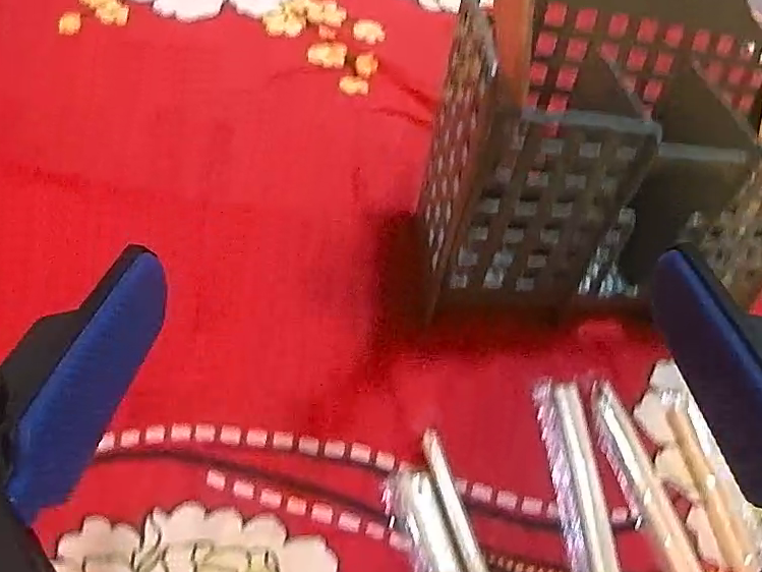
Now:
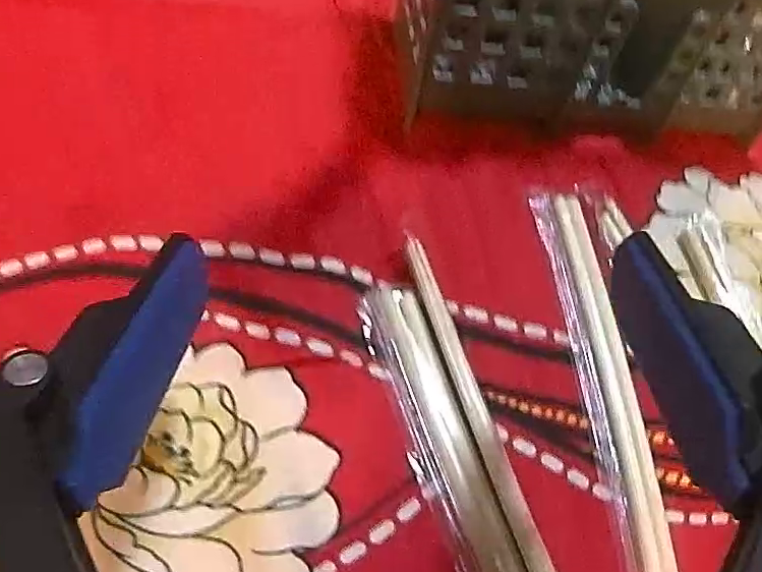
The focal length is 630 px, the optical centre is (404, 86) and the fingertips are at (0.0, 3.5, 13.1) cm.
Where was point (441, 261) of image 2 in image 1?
[453, 446]
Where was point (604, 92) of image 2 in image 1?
[606, 285]
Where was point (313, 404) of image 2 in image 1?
[343, 567]
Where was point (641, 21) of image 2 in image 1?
[639, 227]
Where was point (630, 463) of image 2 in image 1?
out of view
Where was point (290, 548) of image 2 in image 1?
out of view
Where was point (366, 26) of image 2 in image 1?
[390, 223]
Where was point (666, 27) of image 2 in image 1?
[664, 226]
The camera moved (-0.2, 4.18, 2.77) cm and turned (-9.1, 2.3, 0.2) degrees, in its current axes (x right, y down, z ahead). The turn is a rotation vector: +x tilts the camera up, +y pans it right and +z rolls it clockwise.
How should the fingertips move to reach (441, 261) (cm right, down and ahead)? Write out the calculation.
Match in image 1: (453, 446)
Lens distortion: too large to triangulate
Depth ≈ 18.7 cm
Right of the camera = (x − centre x) × depth / focal length = (441 − 404) × 18.7 / 630 = 1.1 cm
Down from the camera = (y − centre y) × depth / focal length = (261 − 86) × 18.7 / 630 = 5.2 cm
Offset = (right, down, depth) − fingertips = (1.1, 5.2, 18.7) − (0.0, 3.5, 13.1) = (1.1, 1.7, 5.6) cm
Between the fingers? no
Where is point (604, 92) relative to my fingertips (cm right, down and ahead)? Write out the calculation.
Match in image 1: (606, 285)
Lens distortion: too large to triangulate
Depth ≈ 24.0 cm
Right of the camera ≈ 7.9 cm
Down from the camera ≈ 0.2 cm
Offset = (right, down, depth) − fingertips = (7.9, 0.2, 24.0) − (0.0, 3.5, 13.1) = (7.9, -3.3, 10.9) cm
Between the fingers? no
